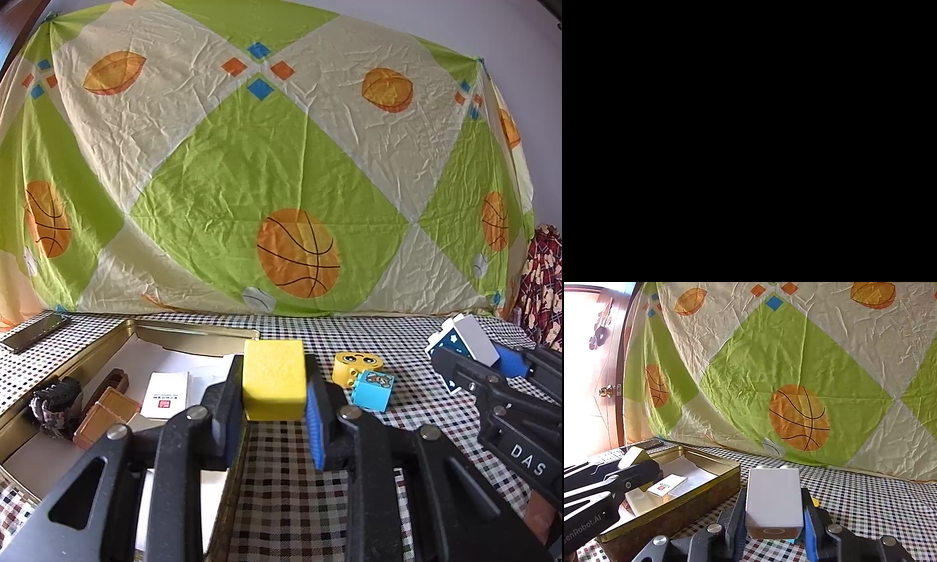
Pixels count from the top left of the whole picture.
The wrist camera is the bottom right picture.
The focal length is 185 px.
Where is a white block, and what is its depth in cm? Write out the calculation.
Location: (774, 500)
Endpoints: (745, 503), (802, 503)
Apparent size = 802 - 745 = 57 px
True size ≈ 3.1 cm
Distance from the camera = focal length × true size / apparent size = 185 × 3.1 / 57 = 10.1 cm
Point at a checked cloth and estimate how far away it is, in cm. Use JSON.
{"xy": [905, 523], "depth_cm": 24.4}
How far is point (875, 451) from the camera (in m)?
0.406
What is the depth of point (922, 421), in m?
0.346
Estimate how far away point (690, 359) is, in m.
0.482
